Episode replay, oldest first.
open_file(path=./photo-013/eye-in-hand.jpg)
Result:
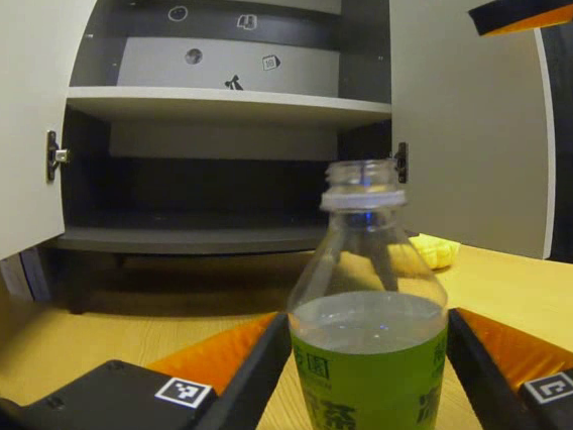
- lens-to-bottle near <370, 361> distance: 10 centimeters
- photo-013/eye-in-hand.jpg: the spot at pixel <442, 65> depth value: 31 centimeters
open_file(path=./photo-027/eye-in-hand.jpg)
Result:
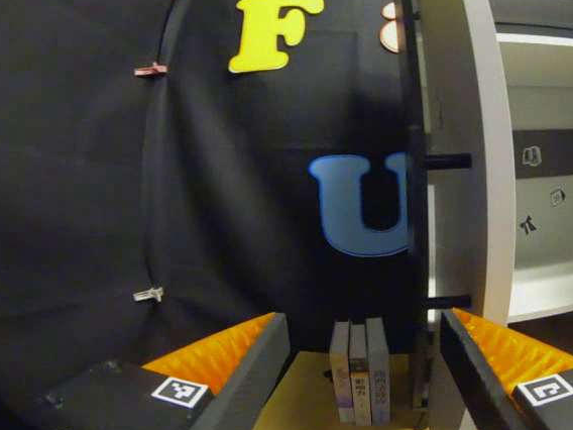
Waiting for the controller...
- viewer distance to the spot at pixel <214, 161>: 80 centimeters
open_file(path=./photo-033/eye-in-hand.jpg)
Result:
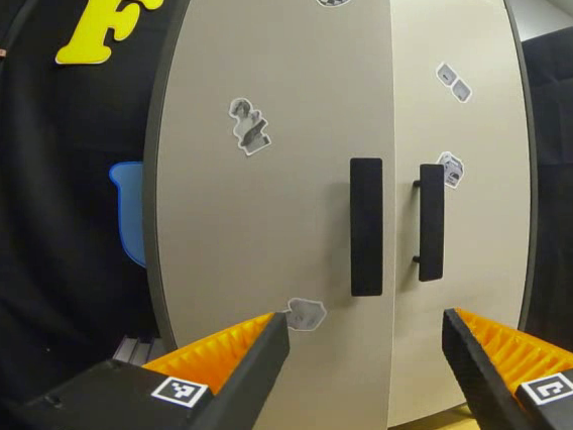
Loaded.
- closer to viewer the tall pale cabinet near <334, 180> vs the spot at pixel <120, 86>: the tall pale cabinet near <334, 180>
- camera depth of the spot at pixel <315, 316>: 27 centimeters
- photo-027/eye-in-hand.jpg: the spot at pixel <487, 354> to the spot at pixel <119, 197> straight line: 73 centimeters
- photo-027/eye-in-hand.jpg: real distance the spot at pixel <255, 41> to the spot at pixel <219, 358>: 88 centimeters
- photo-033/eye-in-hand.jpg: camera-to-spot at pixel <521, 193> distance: 38 centimeters
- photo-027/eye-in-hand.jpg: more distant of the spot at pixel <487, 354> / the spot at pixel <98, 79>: the spot at pixel <98, 79>
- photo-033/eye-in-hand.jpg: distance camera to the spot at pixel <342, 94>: 24 centimeters
